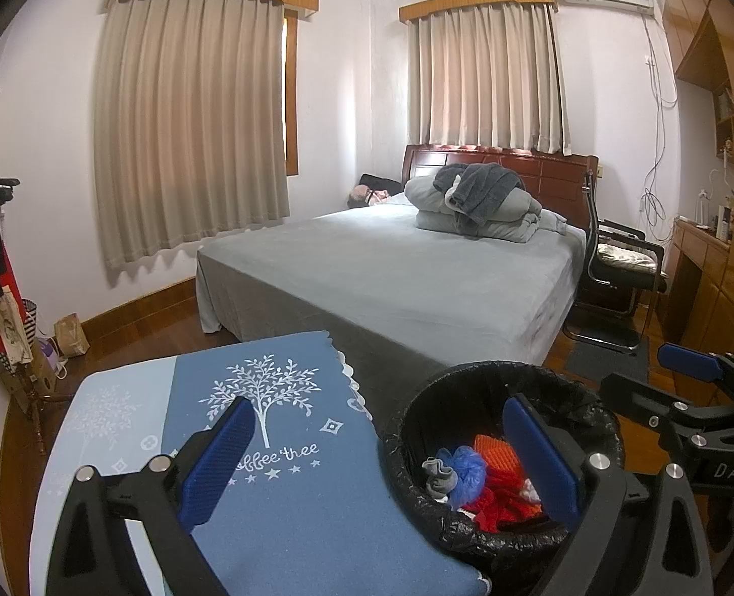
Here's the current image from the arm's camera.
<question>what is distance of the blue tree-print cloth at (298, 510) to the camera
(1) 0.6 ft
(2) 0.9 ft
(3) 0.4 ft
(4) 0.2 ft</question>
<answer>2</answer>
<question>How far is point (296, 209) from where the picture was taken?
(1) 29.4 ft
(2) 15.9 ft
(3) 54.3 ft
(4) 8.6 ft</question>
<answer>4</answer>
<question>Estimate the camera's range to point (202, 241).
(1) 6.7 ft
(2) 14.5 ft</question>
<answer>1</answer>
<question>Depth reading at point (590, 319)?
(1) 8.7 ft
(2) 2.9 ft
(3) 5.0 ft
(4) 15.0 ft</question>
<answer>3</answer>
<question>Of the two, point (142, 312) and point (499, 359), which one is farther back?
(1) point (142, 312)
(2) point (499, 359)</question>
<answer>1</answer>
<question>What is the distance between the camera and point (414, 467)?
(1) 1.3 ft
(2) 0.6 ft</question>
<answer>1</answer>
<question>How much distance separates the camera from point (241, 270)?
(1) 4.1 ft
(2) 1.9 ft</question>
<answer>1</answer>
